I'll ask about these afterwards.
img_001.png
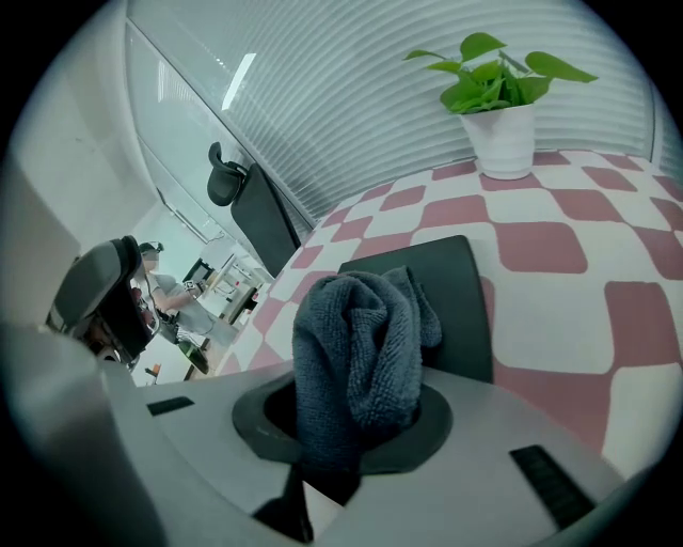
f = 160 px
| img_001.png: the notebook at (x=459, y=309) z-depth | 9.6 cm |
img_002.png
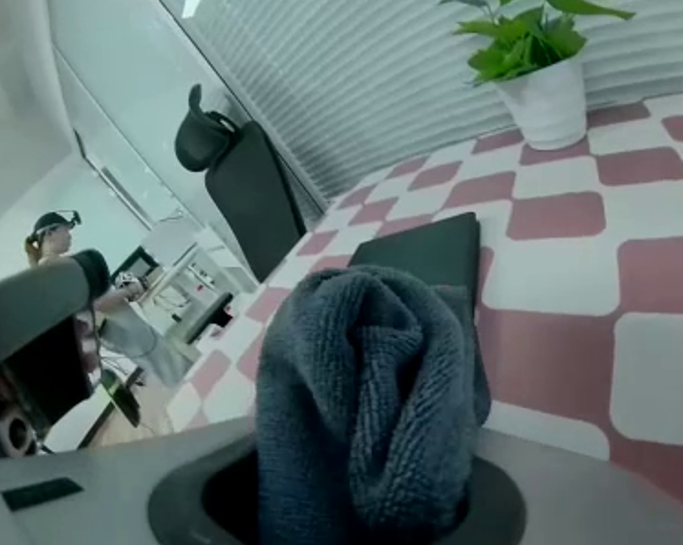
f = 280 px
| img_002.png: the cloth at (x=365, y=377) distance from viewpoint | 6.6 cm |
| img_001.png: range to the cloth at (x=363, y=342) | 6.5 cm |
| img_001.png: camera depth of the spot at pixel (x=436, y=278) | 12.3 cm |
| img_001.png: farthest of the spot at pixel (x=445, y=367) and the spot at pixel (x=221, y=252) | the spot at pixel (x=221, y=252) |
